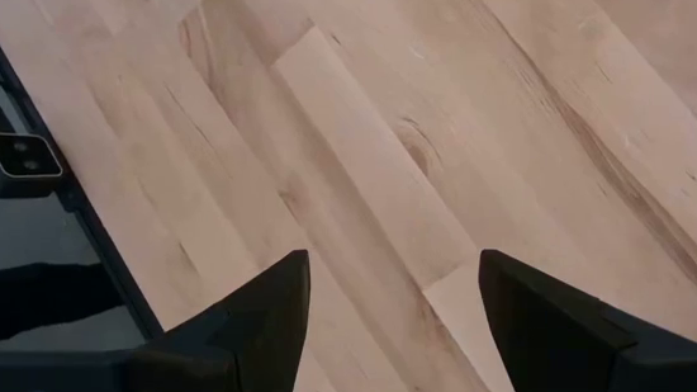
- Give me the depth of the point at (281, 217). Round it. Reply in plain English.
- In this image, the depth of the point at (281, 217) is roughly 0.30 metres.
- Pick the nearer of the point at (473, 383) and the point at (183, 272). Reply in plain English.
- When the point at (473, 383) and the point at (183, 272) are compared by distance to the camera, the closer is the point at (473, 383).
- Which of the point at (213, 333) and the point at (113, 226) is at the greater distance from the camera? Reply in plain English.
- As for the point at (213, 333) and the point at (113, 226), the farther away is the point at (113, 226).
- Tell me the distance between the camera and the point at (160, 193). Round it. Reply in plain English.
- The distance between the lens and the point at (160, 193) is 0.33 metres.
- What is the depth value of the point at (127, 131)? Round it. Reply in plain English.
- The camera depth at the point at (127, 131) is 0.34 metres.
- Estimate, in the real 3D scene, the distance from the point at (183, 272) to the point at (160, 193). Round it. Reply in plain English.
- The real-world distance between the point at (183, 272) and the point at (160, 193) is approximately 0.07 metres.
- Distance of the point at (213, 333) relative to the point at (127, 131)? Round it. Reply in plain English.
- Going straight from the point at (127, 131) to the point at (213, 333) covers 0.33 metres.
